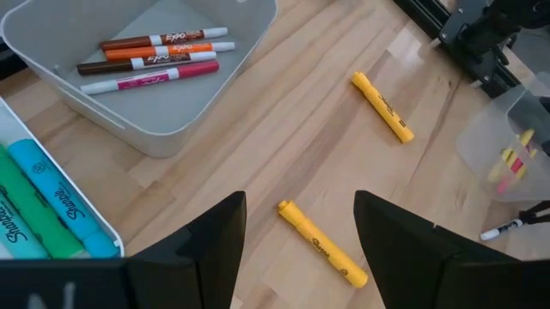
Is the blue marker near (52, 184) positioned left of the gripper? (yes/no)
yes
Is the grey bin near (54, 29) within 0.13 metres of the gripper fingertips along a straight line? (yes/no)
no
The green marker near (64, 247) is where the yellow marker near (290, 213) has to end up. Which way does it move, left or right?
left
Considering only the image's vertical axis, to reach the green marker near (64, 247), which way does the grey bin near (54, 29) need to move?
down
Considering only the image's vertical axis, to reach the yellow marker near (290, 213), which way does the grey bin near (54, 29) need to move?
down
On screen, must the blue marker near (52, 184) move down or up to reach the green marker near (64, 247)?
down
